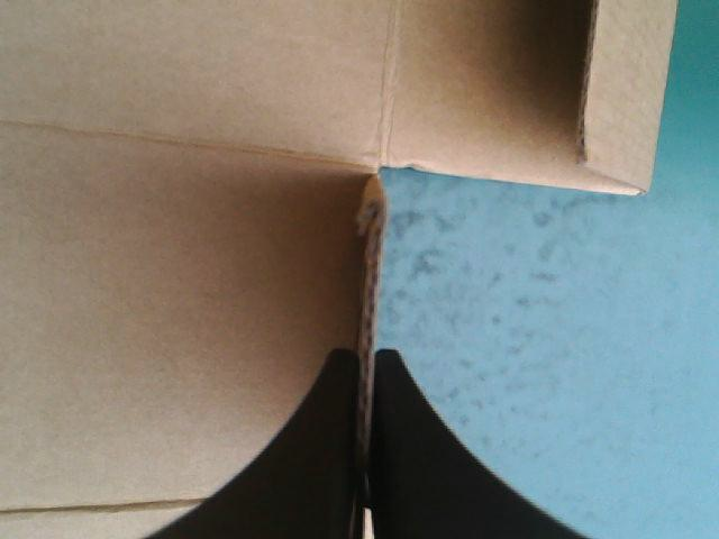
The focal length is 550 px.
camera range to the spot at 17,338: 0.137 m
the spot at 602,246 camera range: 0.195 m
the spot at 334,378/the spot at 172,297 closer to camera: the spot at 334,378
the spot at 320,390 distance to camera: 0.098 m
